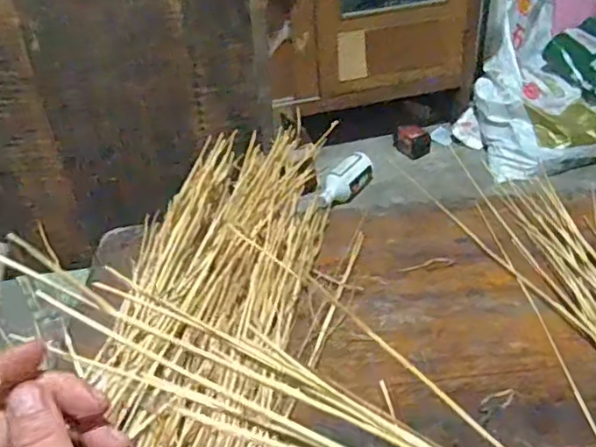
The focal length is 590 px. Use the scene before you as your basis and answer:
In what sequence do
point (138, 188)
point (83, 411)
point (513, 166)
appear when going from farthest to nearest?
point (513, 166)
point (138, 188)
point (83, 411)

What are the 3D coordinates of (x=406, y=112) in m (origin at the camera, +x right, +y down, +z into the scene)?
(0.284, -0.289, 1.492)

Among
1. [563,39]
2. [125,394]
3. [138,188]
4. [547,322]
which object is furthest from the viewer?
[563,39]

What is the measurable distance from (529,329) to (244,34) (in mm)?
696

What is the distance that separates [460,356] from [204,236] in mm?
373

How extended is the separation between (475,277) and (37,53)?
0.831m

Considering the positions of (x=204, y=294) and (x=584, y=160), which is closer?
(x=204, y=294)

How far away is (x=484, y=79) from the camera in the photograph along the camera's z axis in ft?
5.076

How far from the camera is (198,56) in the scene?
3.508 ft

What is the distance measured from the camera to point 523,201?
35.99 inches

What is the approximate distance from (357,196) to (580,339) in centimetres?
76.5

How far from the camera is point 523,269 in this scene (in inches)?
31.84

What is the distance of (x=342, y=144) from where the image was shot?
146.1cm

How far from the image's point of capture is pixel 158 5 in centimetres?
101.9

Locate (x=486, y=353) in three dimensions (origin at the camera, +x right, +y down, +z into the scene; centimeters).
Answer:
(22.9, 15.6, 70.8)

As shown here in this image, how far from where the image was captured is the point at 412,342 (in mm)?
727

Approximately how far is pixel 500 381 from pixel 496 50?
3.824 ft

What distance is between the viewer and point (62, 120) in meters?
1.113

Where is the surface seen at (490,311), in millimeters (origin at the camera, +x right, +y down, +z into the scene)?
(253, 114, 762)

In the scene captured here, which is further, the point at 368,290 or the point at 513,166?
the point at 513,166

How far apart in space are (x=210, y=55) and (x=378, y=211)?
43.3cm

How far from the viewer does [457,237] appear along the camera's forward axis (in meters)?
0.872

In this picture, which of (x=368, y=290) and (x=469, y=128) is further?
(x=469, y=128)
